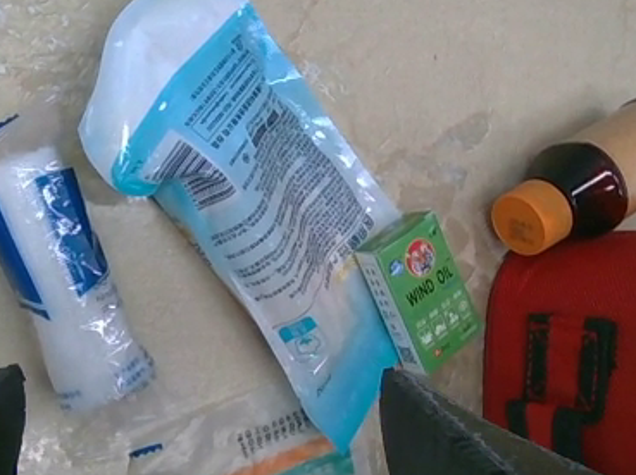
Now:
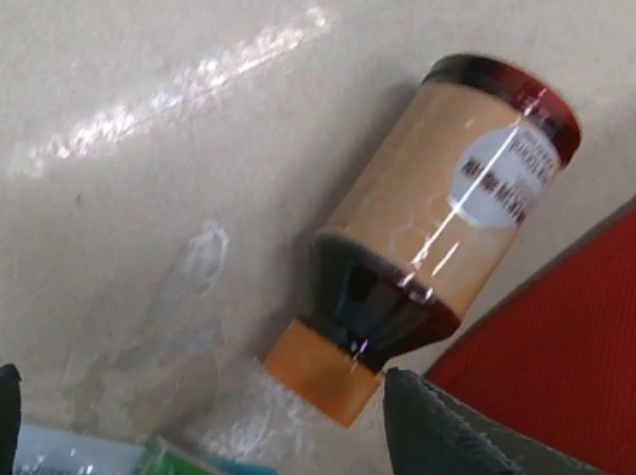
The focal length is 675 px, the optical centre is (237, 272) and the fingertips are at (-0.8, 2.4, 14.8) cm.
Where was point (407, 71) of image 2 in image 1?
[603, 105]
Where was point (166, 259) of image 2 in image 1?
[458, 119]
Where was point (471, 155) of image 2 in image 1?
out of view
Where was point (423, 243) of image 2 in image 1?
[630, 162]
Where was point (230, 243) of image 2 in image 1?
[491, 133]
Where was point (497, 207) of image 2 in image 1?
out of view
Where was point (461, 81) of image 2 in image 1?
out of view
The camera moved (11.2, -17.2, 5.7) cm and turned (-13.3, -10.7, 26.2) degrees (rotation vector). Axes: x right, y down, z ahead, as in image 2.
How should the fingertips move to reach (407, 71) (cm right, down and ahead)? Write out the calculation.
Same point in image 1: (603, 105)
Lens distortion: small
Without the rotation = (603, 105) rotated by (13.3, 10.7, -26.2) degrees = (657, -330)
Shift in y = -330 - 71 = -401 px
Pixels from centre = -330 - 272 = -602 px
Depth = (focal length * move down - pixels from centre * move ahead) / shift = (675 * (-17.2) - (-602) * 5.7) / (-401) = (-11610 - (-3431.4)) / (-401) = -8178.6 / (-401) = 20.4 cm
Right of the camera = (x - centre x) * depth / focal length = (407 - 237) * 20.4 / 675 = 5.1 cm
Down from the camera = (y - centre y) * depth / focal length = (71 - 272) * 20.4 / 675 = -6.1 cm
From the fingertips = (right, down, depth) - fingertips = (5.1, -6.1, 20.4) - (-0.8, 2.4, 14.8) = (5.9, -8.5, 5.6) cm
Between the fingers? no
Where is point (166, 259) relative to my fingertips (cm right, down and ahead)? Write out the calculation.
Same point in image 1: (458, 119)
Lens distortion: small
Without the rotation = (458, 119) rotated by (13.3, 10.7, -26.2) degrees = (487, -206)
Shift in y = -206 - 259 = -465 px
Pixels from centre = -206 - 272 = -478 px
Depth = (focal length * move down - pixels from centre * move ahead) / shift = (675 * (-17.2) - (-478) * 5.7) / (-465) = (-11610 - (-2724.6)) / (-465) = -8885.4 / (-465) = 19.1 cm
Right of the camera = (x - centre x) * depth / focal length = (166 - 237) * 19.1 / 675 = -2.0 cm
Down from the camera = (y - centre y) * depth / focal length = (259 - 272) * 19.1 / 675 = -0.4 cm
From the fingertips = (right, down, depth) - fingertips = (-2.0, -0.4, 19.1) - (-0.8, 2.4, 14.8) = (-1.2, -2.8, 4.3) cm
Between the fingers? no
